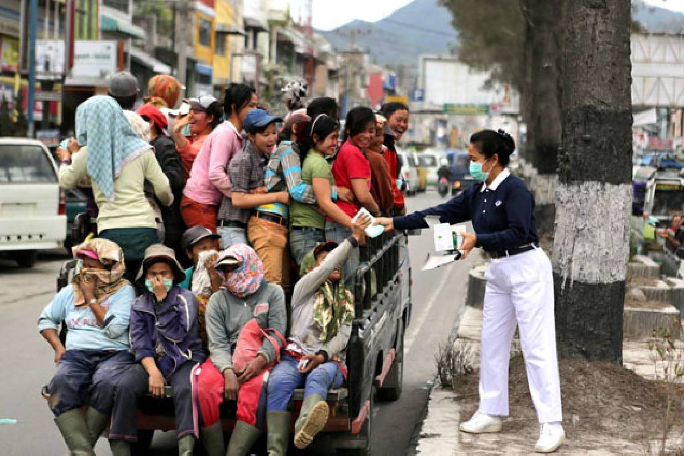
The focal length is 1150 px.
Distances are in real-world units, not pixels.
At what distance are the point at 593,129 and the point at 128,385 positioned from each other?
12.1ft

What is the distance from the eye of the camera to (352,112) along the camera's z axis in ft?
26.6

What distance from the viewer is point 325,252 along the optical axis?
671cm

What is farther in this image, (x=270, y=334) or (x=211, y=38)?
(x=211, y=38)

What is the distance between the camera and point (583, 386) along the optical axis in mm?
7543

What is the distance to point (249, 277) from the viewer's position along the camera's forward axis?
6.43 m

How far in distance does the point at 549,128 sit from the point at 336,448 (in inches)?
626

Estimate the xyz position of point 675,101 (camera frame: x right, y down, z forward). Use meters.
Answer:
(12.07, -4.59, 41.44)

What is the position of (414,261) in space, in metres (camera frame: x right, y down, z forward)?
(1.36, 0.63, 21.48)

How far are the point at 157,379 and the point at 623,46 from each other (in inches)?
158

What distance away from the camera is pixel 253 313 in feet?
21.2

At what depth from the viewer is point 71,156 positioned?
24.9 feet

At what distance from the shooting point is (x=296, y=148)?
7574 millimetres

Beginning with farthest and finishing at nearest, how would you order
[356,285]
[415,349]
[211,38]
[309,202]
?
[211,38] → [415,349] → [309,202] → [356,285]

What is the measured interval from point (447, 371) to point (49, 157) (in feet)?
32.7

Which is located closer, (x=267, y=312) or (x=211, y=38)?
(x=267, y=312)

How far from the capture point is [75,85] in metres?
36.0

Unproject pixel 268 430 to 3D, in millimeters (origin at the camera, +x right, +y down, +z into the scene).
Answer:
(-380, 1052, 5949)

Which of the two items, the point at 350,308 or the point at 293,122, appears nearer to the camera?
the point at 350,308

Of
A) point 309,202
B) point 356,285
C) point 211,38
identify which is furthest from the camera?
point 211,38

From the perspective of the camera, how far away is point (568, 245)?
7.95 meters

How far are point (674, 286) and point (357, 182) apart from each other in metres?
6.86

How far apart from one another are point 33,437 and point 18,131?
21.5 meters
